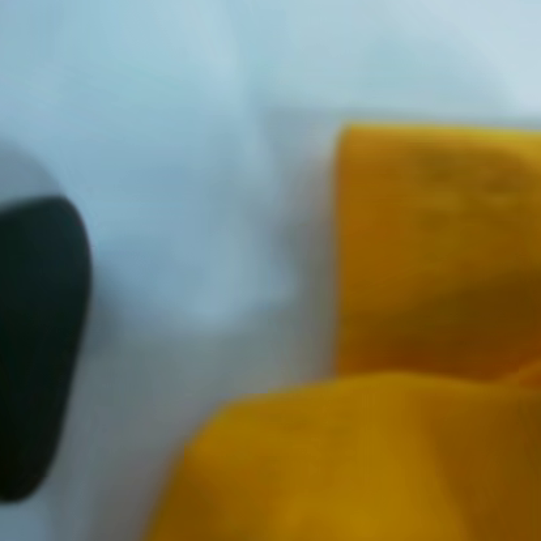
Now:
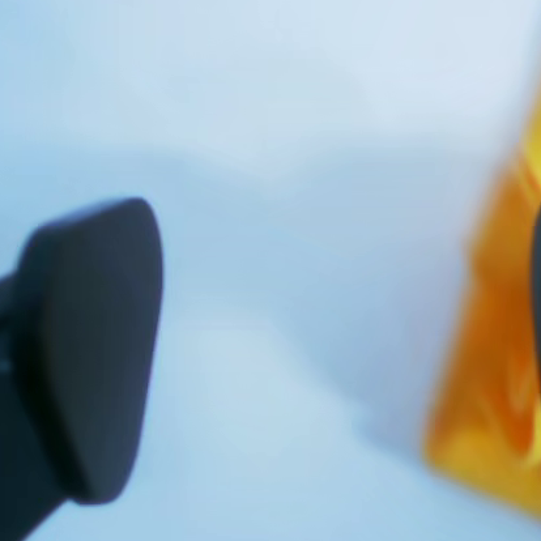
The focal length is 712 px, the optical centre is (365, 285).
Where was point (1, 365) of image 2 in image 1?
on the gripper
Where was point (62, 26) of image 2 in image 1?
out of view
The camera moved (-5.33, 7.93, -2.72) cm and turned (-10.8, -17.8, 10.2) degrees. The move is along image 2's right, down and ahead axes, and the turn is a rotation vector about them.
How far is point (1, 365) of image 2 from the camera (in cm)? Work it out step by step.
In image 1: it moves with the camera, so can't triangulate
Depth ≈ 7.7 cm
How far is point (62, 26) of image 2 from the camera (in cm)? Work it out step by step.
In image 1: out of view, so can't triangulate
Depth ≈ 19.6 cm
